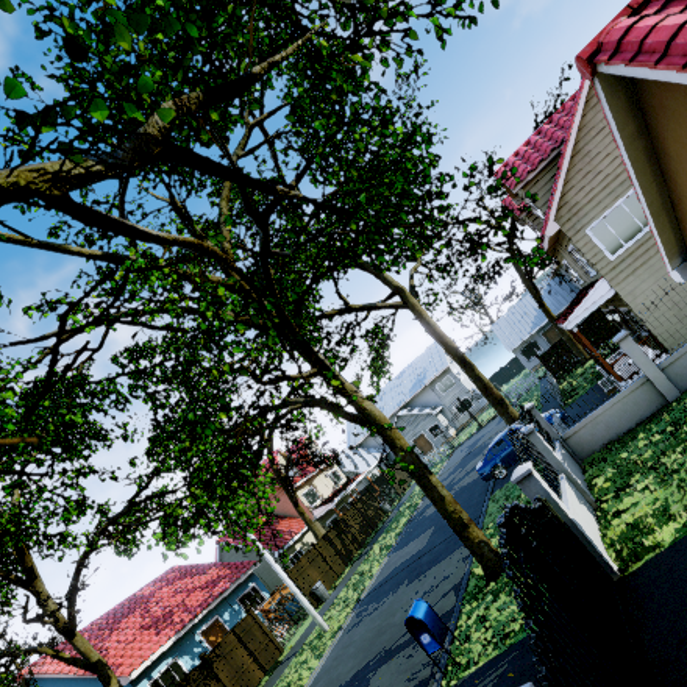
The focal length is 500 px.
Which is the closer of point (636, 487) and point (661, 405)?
point (636, 487)

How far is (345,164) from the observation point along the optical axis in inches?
642

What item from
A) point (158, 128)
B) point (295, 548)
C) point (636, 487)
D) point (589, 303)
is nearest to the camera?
point (158, 128)

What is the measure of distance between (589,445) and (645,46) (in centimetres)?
1214

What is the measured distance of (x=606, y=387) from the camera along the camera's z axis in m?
19.6

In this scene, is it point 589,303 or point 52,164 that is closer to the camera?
point 52,164

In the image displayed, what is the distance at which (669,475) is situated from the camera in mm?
9567

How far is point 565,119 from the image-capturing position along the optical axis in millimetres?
17801

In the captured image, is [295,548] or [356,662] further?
[295,548]

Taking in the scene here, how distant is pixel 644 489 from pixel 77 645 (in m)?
19.0

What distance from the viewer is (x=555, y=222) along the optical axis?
1712cm

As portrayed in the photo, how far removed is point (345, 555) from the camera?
3005 cm

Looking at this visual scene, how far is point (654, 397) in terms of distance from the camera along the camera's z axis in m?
13.4

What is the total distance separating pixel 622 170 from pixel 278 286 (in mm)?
11890

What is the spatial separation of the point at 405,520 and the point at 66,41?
30.0 m

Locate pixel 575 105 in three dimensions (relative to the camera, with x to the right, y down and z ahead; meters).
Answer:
(7.69, -7.70, 16.87)

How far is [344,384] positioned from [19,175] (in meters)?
10.4

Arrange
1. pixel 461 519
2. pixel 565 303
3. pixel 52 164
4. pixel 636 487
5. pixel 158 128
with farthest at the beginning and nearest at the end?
pixel 565 303 > pixel 461 519 > pixel 636 487 > pixel 158 128 > pixel 52 164

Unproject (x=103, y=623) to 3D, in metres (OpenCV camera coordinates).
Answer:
(-12.69, 15.04, 26.20)

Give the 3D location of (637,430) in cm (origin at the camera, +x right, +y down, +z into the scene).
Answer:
(835, 247, 1324)

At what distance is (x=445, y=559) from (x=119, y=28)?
1722cm

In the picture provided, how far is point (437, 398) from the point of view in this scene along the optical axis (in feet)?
176

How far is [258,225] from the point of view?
359 inches
